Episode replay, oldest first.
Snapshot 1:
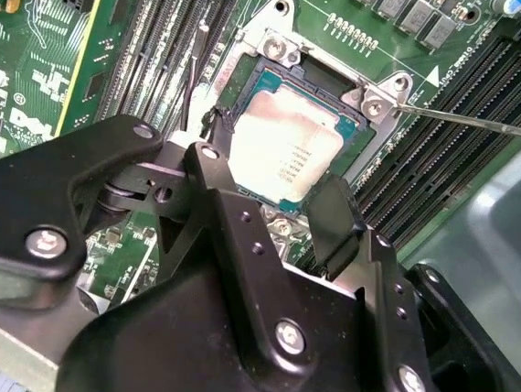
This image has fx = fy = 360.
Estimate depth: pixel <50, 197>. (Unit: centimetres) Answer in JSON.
{"value_cm": 7.0}
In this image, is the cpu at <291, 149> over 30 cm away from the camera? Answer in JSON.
{"value": false}
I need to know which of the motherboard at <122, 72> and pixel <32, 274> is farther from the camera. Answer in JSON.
{"value": "motherboard at <122, 72>"}
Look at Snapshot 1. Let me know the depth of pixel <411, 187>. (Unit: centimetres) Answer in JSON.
{"value_cm": 17.0}
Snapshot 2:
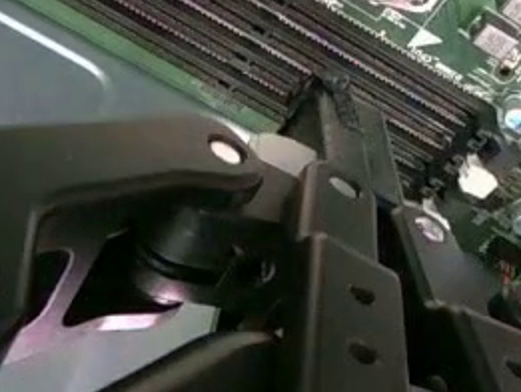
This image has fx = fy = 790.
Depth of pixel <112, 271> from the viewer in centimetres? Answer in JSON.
{"value_cm": 11.2}
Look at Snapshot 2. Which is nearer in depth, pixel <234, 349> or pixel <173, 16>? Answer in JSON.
{"value": "pixel <234, 349>"}
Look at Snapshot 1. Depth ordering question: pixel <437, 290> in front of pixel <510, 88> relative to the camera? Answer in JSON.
{"value": true}
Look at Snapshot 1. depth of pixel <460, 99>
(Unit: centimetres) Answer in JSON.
{"value_cm": 14.8}
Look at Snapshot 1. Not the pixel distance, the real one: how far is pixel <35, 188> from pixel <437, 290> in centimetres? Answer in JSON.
{"value_cm": 11.5}
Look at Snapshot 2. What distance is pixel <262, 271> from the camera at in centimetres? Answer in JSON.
{"value_cm": 11.2}
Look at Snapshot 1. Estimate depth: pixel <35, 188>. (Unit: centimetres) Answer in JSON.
{"value_cm": 7.0}
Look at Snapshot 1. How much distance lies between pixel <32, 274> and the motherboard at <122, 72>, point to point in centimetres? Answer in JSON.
{"value_cm": 10.9}
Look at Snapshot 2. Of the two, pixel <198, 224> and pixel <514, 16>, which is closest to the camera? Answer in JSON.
{"value": "pixel <198, 224>"}
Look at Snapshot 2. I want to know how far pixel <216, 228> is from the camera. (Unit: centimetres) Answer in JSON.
{"value_cm": 11.1}
